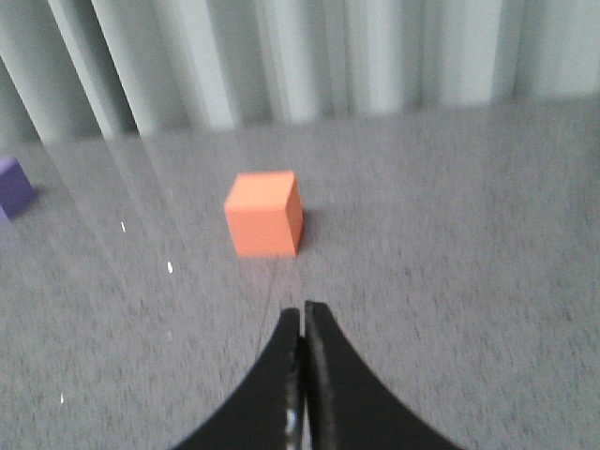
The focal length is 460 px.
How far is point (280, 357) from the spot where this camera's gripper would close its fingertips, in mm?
30

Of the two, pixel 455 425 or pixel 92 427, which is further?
pixel 92 427

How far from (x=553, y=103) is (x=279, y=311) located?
50.4 centimetres

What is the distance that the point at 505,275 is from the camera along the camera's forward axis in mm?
400

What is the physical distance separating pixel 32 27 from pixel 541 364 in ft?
2.486

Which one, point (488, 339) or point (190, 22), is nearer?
point (488, 339)

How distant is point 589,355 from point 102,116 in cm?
70.9

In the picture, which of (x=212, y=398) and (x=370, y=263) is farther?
(x=370, y=263)

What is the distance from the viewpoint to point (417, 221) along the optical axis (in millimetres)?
474

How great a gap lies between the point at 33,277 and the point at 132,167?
224 millimetres

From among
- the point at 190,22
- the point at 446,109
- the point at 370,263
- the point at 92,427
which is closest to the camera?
the point at 92,427

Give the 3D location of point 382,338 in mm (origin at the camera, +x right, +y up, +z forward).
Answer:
(67, -98, 363)

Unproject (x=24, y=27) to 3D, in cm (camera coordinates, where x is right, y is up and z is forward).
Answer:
(-39.5, 27.1, 67.6)

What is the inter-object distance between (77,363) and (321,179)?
1.063 ft

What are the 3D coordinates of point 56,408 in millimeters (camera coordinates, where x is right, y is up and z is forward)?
(-182, -147, 354)

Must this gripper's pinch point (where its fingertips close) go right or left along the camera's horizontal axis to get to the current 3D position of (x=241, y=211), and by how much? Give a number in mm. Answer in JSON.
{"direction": "left", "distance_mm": 55}

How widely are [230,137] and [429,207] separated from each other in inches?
13.33

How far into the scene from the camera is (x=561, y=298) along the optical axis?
0.372 m

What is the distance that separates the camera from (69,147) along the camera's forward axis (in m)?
0.748

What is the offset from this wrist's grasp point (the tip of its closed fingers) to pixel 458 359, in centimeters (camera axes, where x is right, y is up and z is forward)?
(11.6, -7.5, 22.4)

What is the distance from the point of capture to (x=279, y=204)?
0.425 m

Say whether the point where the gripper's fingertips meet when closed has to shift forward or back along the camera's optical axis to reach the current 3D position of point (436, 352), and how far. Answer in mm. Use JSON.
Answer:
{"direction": "forward", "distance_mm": 231}

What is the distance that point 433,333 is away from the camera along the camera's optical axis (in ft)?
1.187

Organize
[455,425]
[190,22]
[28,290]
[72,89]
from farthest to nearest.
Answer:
[72,89]
[190,22]
[28,290]
[455,425]

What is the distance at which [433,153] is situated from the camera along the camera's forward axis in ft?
1.902

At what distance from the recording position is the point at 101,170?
2.183 feet

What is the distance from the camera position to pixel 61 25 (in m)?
0.658
